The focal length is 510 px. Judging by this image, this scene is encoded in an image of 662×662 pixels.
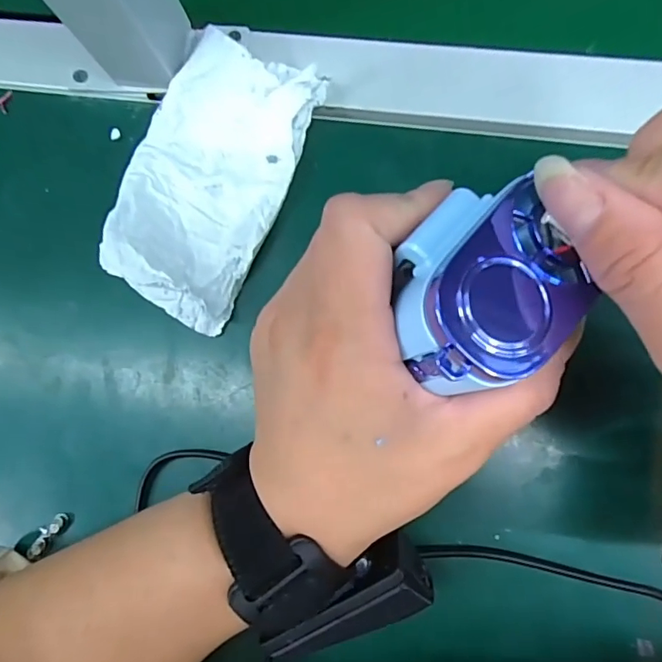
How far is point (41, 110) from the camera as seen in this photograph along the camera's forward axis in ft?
0.946

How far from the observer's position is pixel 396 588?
19.4cm

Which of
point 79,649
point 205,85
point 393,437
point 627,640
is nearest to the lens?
point 393,437

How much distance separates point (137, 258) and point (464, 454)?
0.173 meters

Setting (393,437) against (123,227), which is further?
(123,227)

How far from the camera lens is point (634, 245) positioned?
11.5 cm

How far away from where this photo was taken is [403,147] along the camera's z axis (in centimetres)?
26.1

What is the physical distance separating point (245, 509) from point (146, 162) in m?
0.187

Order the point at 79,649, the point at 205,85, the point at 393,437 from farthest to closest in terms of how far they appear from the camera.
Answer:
the point at 205,85 > the point at 79,649 > the point at 393,437

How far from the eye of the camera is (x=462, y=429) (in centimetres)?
15.4

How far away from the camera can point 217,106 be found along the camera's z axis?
265 mm

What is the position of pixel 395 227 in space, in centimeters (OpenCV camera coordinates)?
(1.9, -3.0, 14.9)

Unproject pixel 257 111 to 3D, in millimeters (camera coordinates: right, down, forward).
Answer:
(-38, -113, 264)

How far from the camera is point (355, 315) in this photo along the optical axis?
0.141m

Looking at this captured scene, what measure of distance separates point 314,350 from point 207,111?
0.591ft

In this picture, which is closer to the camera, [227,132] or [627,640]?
[627,640]

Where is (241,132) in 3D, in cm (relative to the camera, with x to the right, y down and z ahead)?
(-4.7, -10.4, 26.8)

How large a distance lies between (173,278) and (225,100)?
0.321 ft

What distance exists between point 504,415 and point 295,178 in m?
0.167

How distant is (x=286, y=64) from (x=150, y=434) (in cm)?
28.2

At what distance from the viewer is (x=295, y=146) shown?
0.263 metres

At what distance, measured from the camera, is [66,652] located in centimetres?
17.5

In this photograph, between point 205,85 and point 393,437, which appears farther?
point 205,85
